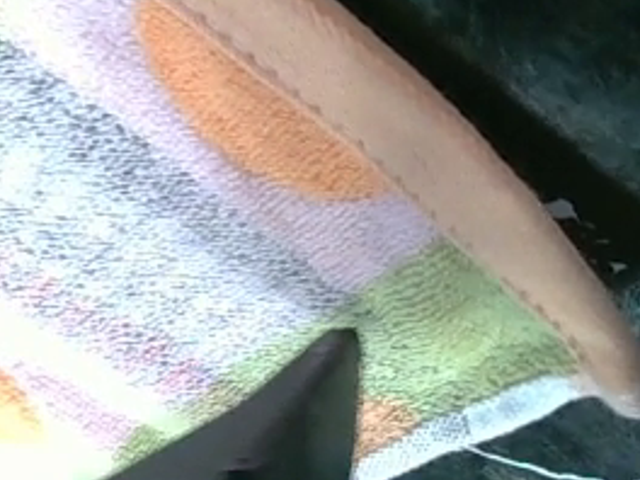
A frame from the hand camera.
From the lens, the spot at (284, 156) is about 13 centimetres away.
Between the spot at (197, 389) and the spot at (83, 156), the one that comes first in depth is the spot at (83, 156).
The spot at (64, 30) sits 13 centimetres from the camera.
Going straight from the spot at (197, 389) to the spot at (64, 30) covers 8 centimetres.
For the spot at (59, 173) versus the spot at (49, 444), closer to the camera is the spot at (59, 173).
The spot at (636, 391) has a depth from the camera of 13 centimetres.
